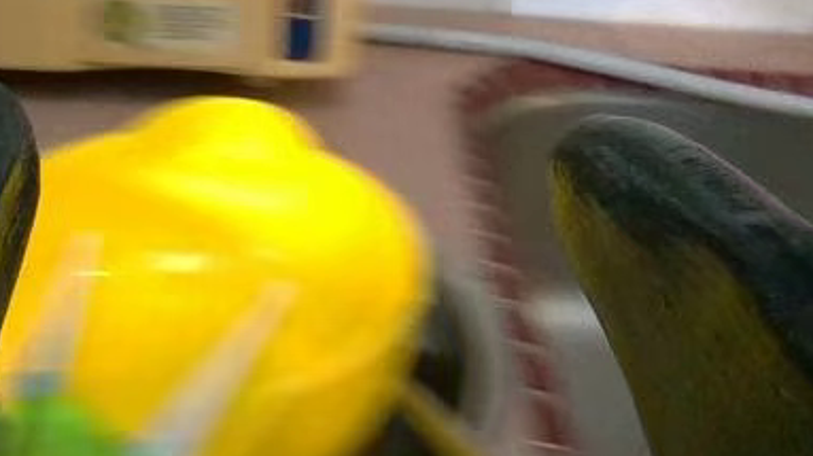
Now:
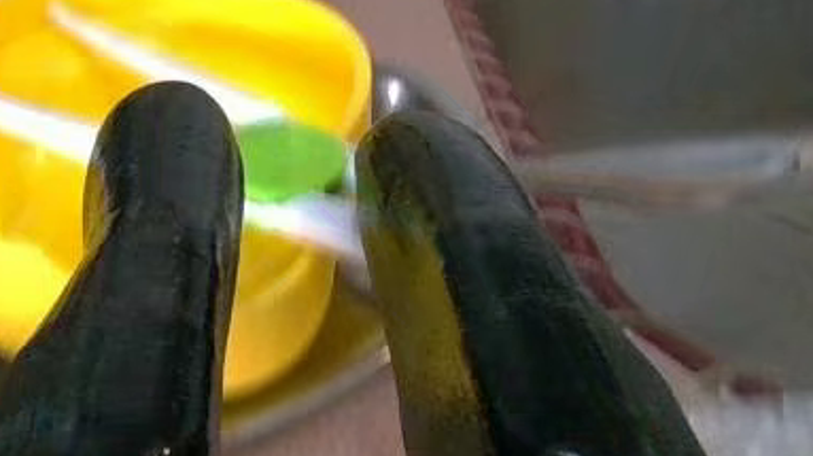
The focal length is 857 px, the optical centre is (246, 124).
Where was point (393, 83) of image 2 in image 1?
hidden
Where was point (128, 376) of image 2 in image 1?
on the gripper
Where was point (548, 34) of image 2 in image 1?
[540, 177]
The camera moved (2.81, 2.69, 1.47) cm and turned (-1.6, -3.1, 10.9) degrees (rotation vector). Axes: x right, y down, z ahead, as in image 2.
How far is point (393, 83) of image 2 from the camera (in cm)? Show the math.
Match in image 1: hidden, so can't triangulate
Depth ≈ 25.4 cm
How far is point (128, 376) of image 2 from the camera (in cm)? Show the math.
Match in image 1: it moves with the camera, so can't triangulate
Depth ≈ 5.9 cm
